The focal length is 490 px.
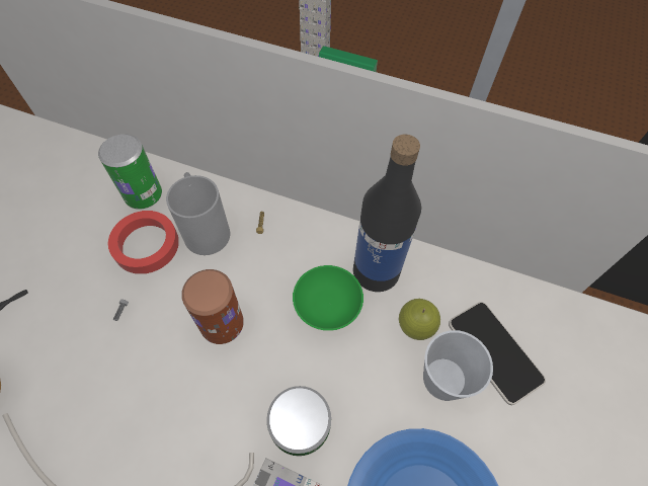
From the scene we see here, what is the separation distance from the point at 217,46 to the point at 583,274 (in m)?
0.903

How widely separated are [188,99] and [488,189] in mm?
666

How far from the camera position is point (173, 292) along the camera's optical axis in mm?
764

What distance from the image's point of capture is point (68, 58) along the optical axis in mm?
1108

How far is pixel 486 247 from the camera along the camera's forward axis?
1123 millimetres

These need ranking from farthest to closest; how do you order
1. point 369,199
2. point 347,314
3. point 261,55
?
1. point 261,55
2. point 347,314
3. point 369,199

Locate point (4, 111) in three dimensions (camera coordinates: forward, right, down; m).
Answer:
(0.950, -0.623, -0.256)

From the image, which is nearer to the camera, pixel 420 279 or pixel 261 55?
pixel 420 279

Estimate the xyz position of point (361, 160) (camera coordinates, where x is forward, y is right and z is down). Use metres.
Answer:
(1.029, 0.080, -0.174)

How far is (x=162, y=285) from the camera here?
770mm

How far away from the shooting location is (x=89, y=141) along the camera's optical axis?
91.6 cm

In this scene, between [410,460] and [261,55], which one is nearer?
[410,460]

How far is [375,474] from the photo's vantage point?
24.72 inches

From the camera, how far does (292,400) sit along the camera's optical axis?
0.649 meters

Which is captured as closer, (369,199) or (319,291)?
(369,199)

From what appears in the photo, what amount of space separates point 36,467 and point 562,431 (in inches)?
27.56

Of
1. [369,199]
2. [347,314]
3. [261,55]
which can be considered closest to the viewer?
[369,199]

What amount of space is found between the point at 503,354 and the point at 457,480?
0.188 meters

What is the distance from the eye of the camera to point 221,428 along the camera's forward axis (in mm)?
663

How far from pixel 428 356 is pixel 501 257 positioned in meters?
0.550

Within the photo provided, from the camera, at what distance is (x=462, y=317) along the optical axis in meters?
0.741

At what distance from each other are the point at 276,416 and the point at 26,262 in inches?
19.06

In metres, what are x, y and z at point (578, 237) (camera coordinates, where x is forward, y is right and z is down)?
(0.981, 0.513, -0.011)
